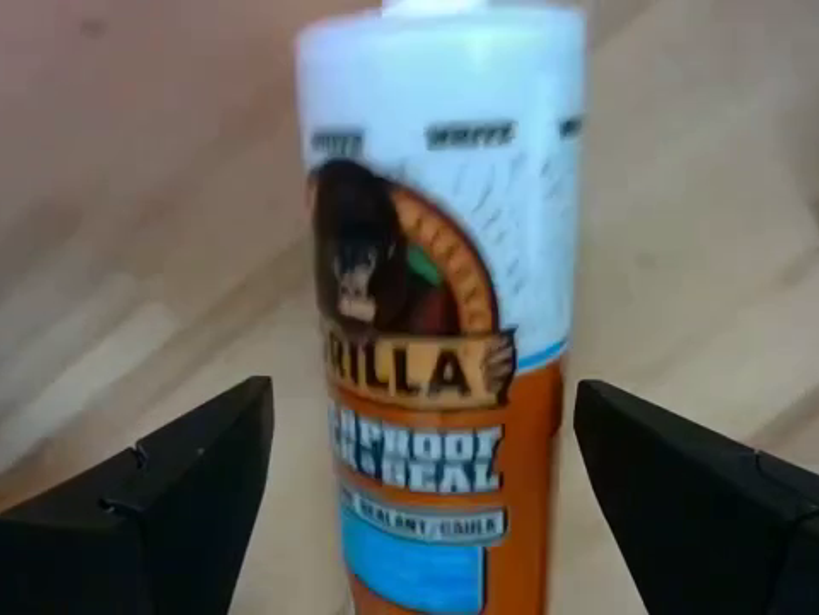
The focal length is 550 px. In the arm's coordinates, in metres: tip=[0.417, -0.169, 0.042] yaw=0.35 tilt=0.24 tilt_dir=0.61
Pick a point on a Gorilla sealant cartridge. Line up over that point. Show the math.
Gorilla sealant cartridge: pixel (441, 82)
Going straight down, the gripper lands at: (437, 409)
Error right in the picture: about -0.004 m
Error up in the picture: about 0.058 m
Picture right, in the arm's axes = (cos(yaw), sin(yaw)) = (cos(0.35), sin(0.35)) = (0.939, 0.343)
Picture up, in the arm's axes = (-sin(yaw), cos(yaw)) = (-0.343, 0.939)
Move = error right * picture right + error up * picture up = -0.004 * (0.939, 0.343) + 0.058 * (-0.343, 0.939) = (-0.024, 0.053) m
Target = tip + move = (0.417, -0.169) + (-0.024, 0.053) = (0.393, -0.116) m
Length of the move = sqrt((-0.024)^2 + 0.053^2) = 0.058 m
Already lined up (within 0.02 m)? 0.058 >= 0.02, so no
